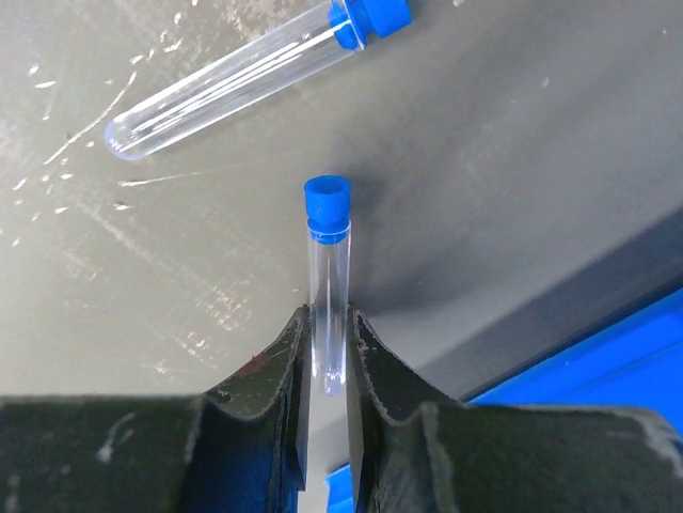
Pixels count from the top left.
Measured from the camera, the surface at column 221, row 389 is 79 mm away.
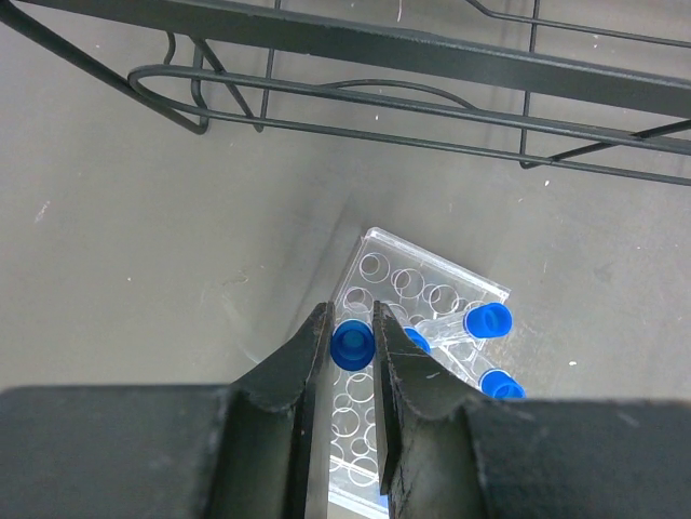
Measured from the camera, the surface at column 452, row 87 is 239 mm away.
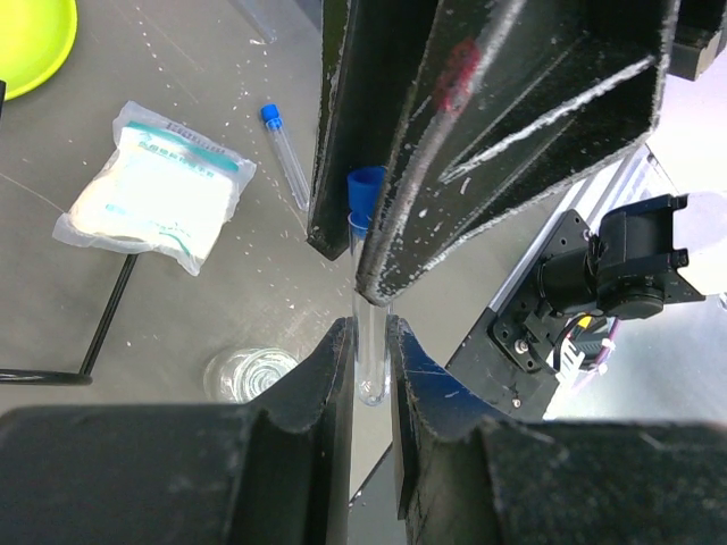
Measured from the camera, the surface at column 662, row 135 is 602 mm away.
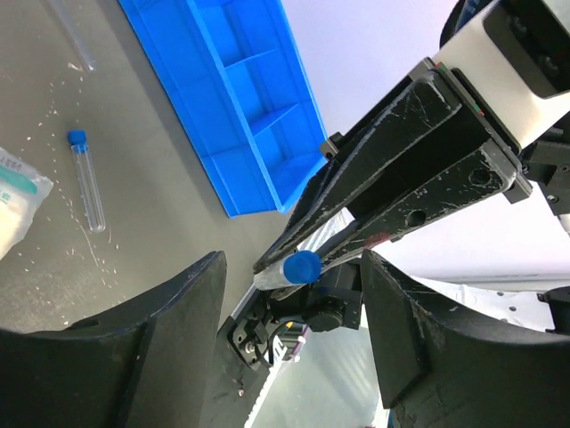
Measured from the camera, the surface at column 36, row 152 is 274 mm away.
